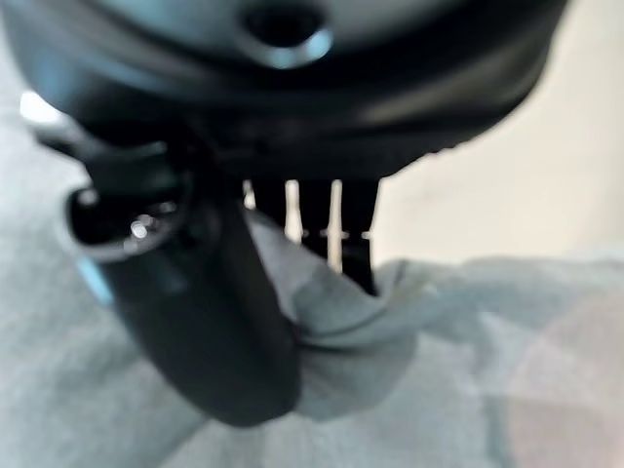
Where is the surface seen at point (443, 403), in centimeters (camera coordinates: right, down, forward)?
(4.7, 5.7, 10.4)

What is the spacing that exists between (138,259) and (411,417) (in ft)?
0.331

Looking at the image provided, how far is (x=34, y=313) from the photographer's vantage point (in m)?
0.097

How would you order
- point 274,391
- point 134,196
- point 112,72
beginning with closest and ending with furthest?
point 112,72 < point 134,196 < point 274,391

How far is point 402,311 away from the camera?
0.349 ft

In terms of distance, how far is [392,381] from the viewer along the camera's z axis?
10.6cm

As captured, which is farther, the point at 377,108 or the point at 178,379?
the point at 178,379

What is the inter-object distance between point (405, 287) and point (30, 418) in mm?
127

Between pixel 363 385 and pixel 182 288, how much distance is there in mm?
75

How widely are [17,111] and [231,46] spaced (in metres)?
0.177

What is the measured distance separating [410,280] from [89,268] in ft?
0.339

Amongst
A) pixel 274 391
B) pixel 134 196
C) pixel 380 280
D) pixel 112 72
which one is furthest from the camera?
pixel 380 280

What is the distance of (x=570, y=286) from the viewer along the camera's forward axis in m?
0.130

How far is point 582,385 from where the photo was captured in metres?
0.113

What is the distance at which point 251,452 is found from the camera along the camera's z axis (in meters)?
0.100

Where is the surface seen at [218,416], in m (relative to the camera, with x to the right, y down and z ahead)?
(-0.028, 0.053, 0.090)

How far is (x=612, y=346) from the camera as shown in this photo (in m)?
0.124

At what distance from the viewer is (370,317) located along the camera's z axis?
10.2 centimetres

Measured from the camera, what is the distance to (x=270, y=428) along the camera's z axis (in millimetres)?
103

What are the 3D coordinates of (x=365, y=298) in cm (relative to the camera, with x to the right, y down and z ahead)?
(1.9, 1.9, 10.3)

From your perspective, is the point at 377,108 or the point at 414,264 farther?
the point at 414,264

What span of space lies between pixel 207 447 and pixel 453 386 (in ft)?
0.289
